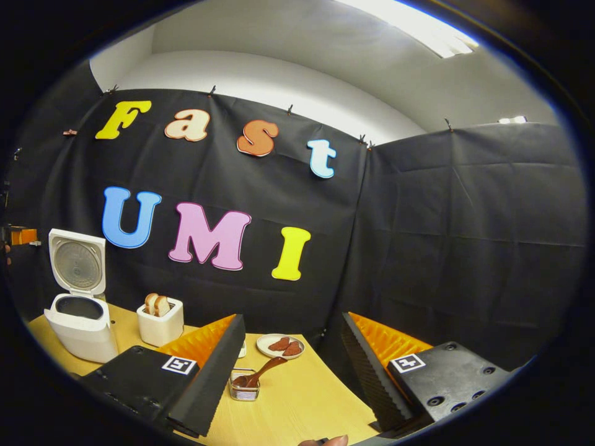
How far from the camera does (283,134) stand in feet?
3.467

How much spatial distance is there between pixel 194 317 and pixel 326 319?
741 millimetres

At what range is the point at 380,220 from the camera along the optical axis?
1.018 metres

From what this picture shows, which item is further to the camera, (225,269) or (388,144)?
(388,144)

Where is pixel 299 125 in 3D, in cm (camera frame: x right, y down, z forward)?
(1.7, -70.3, 111.8)

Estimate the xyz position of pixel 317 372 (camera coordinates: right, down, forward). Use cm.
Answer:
(7.6, 61.4, 51.8)

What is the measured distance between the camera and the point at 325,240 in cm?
107.0

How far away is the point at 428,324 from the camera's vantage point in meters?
0.578

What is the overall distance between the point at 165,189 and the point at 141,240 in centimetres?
29.9

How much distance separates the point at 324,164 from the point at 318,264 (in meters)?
0.663

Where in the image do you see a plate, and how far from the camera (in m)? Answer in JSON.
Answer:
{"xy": [279, 345], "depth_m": 0.665}

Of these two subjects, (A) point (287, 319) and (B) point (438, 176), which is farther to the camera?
(A) point (287, 319)

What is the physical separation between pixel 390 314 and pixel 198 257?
939 millimetres

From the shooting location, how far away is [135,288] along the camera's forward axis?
2.201 ft

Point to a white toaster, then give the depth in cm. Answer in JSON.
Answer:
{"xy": [161, 323], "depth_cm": 44.8}

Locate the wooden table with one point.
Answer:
[292, 402]

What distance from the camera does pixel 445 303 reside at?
560 millimetres

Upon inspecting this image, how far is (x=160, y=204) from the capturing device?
0.762 meters

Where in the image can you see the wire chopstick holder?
(242,392)

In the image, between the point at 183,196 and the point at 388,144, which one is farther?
the point at 388,144

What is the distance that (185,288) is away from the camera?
2.534 ft
